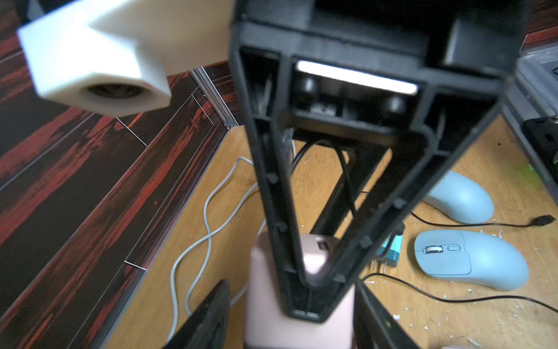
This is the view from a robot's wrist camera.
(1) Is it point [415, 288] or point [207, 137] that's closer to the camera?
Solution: Point [415, 288].
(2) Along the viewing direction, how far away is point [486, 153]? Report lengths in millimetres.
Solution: Around 325 millimeters.
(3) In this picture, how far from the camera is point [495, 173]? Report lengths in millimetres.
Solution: Around 301 millimeters.
